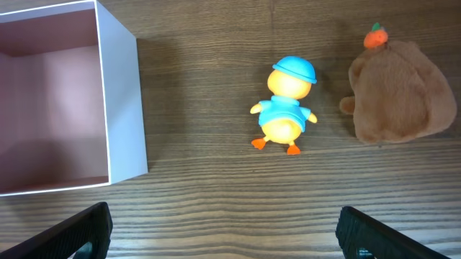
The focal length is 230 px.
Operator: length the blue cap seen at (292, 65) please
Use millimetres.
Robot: 42 millimetres.
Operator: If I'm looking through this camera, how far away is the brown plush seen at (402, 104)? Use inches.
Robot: 8.8 inches.
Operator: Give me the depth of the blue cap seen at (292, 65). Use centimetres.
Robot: 26.3 centimetres.
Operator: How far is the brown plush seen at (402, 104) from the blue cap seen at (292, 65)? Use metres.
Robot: 0.115 metres.
